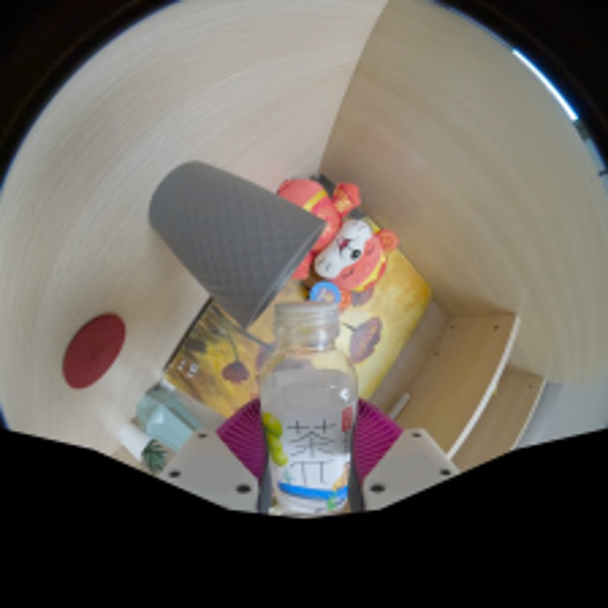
Checking pixel (373, 196) against pixel (223, 156), the one with less depth is pixel (223, 156).
Looking through the camera, pixel (183, 142) is about 11 cm away.
In camera coordinates, pixel (169, 313) has a depth of 28 cm.
Measured from the camera, pixel (487, 424) is 50 cm away.
Of pixel (123, 419) and pixel (294, 329), the one in front from the camera's view is pixel (294, 329).
The distance from pixel (294, 329) to pixel (183, 142) is 13 cm.
